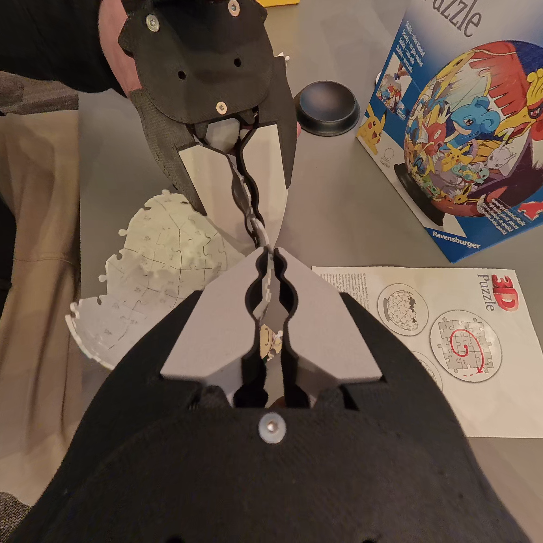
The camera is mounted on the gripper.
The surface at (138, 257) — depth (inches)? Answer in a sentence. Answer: The surface at (138, 257) is at a depth of 7.7 in.
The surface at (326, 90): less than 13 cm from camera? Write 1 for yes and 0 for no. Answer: 0
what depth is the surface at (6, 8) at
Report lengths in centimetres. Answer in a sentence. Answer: Looking through the camera, the surface at (6, 8) is about 14.9 cm away.
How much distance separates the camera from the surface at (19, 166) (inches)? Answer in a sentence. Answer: The surface at (19, 166) appears at a camera distance of 10.9 in.
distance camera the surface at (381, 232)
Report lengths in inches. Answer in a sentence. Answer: The distance between the lens and the surface at (381, 232) is 9.8 in.
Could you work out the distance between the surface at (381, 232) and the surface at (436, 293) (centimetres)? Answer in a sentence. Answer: Taking depth into account, the surface at (381, 232) and the surface at (436, 293) are 8.2 cm apart.
